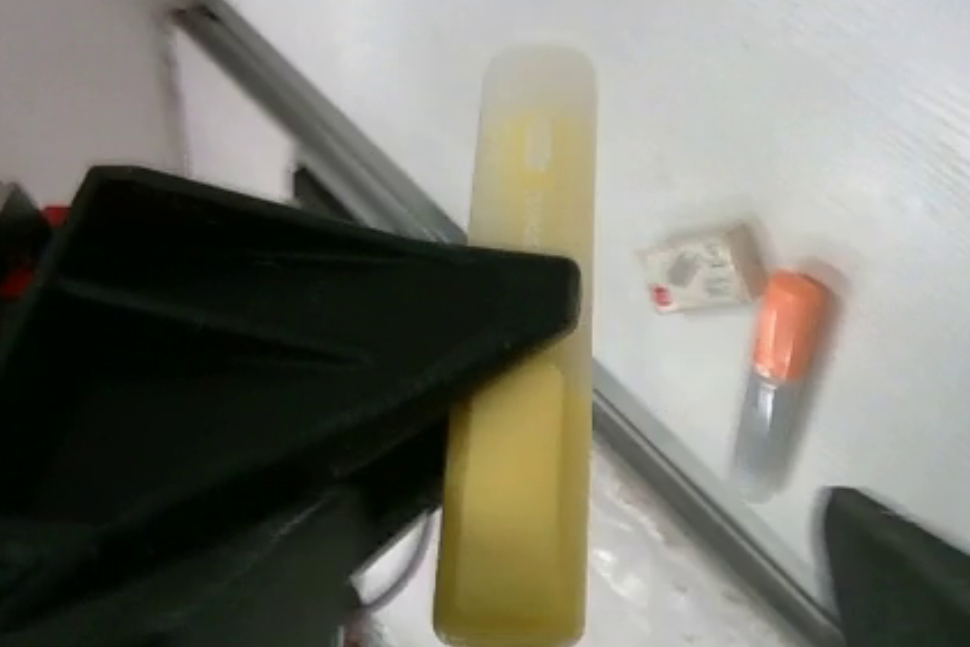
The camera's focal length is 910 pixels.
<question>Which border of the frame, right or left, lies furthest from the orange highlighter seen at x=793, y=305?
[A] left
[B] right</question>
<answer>A</answer>
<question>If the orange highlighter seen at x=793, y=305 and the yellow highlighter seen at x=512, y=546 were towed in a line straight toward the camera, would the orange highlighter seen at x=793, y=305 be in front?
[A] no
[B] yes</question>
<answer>A</answer>
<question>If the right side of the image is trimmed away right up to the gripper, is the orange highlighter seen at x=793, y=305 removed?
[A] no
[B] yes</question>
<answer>B</answer>
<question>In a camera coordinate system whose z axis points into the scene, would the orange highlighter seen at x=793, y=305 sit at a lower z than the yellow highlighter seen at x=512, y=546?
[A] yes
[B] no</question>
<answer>B</answer>
